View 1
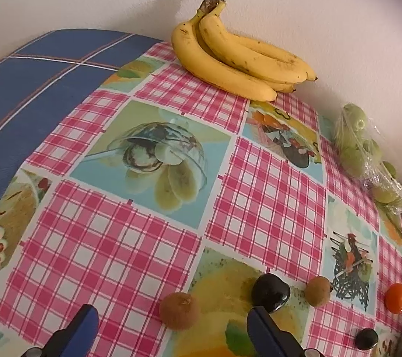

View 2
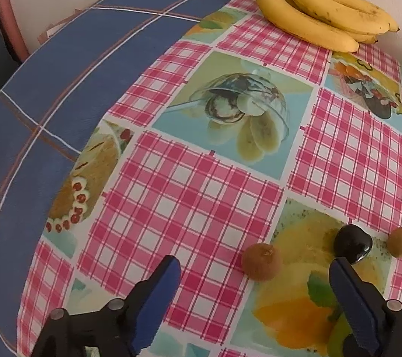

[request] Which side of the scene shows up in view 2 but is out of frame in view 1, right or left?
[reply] Left
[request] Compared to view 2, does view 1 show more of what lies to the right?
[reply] Yes
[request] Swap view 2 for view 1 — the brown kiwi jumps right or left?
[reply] Left
